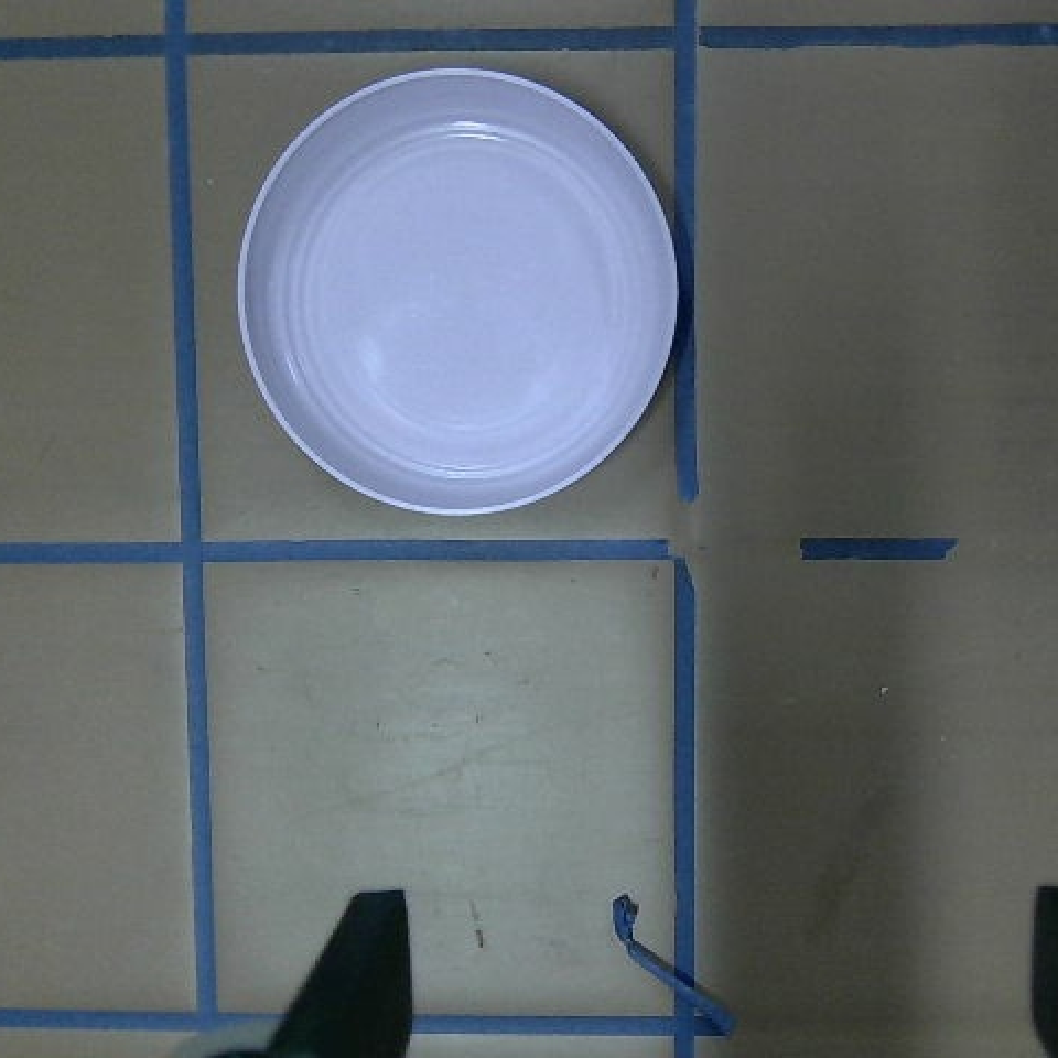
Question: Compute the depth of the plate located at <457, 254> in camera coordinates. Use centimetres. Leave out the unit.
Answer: 48.3

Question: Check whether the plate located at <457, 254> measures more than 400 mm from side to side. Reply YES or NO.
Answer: NO

